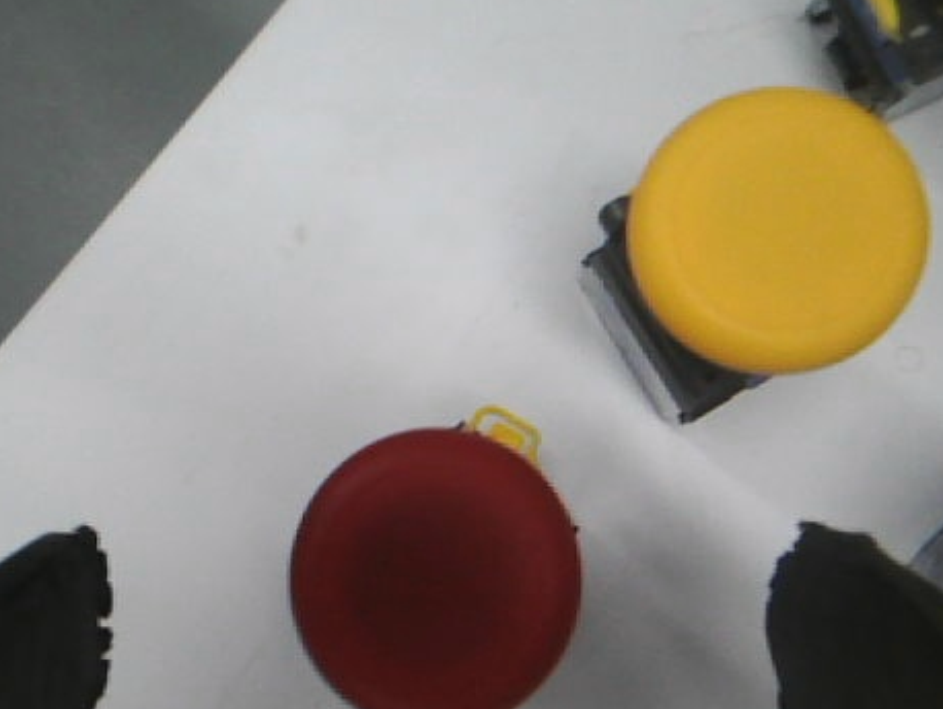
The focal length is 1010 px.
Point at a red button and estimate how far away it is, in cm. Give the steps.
Location: (435, 557)
Edge pixels: (291, 579), (579, 579)
Size in pixels = 579 − 291 = 288 px
Actual size ≈ 3.8 cm
Depth = focal length × actual size ÷ size in pixels = 1010 × 3.8 ÷ 288 = 13.3 cm
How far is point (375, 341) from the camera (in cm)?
21.0
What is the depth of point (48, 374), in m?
0.21
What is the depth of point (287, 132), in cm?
21.6
